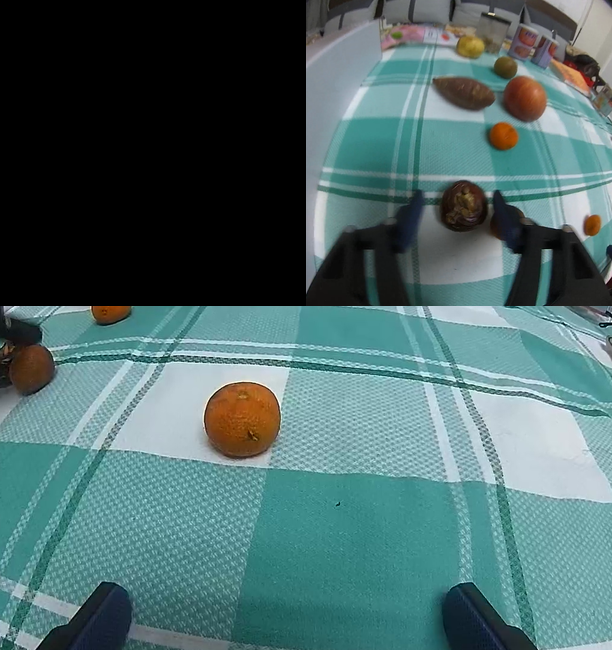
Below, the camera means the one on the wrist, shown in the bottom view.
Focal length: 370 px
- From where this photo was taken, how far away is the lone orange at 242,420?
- Around 5.6 in
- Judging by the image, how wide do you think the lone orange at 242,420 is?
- Around 1.2 in
